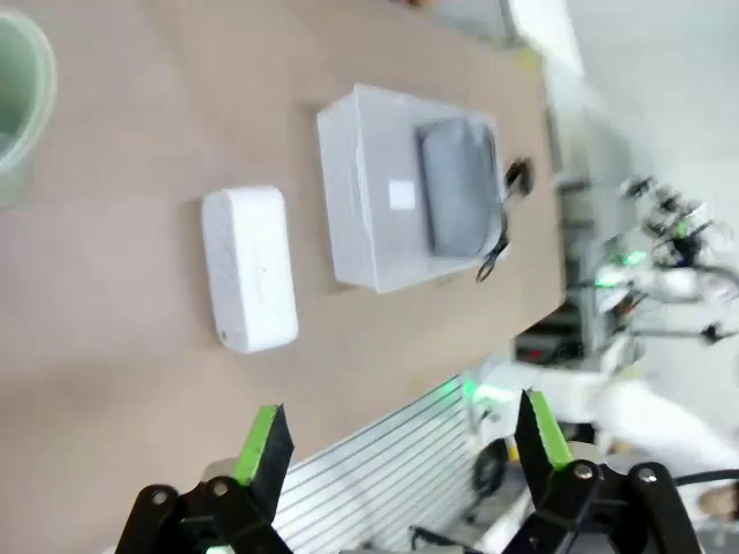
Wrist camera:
If you stretched a string from the spot at pixel x=301, y=376 straight to the spot at pixel x=515, y=522, how long would it be? Around 851 millimeters.
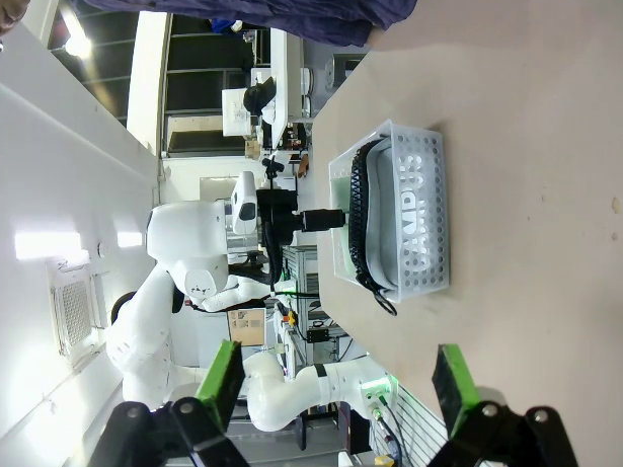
If you stretched a string from the spot at pixel x=537, y=221 straight to the spot at pixel x=80, y=228, how long would it be? Around 3797 millimeters.
